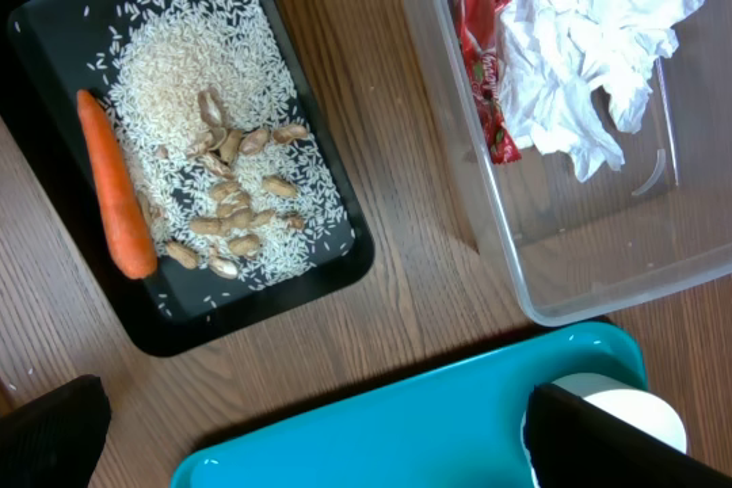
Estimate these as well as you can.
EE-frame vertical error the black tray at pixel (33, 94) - Up by 3.4 cm
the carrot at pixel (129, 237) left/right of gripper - Left
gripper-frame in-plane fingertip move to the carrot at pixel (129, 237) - Left by 13.3 cm, down by 5.9 cm
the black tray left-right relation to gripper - Left
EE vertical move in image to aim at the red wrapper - Up
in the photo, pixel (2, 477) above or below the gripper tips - Below
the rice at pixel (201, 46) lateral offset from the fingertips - Left by 8.0 cm
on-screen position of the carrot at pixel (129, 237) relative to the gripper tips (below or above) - Above
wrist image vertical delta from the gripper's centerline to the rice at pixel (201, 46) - Up by 6.3 cm
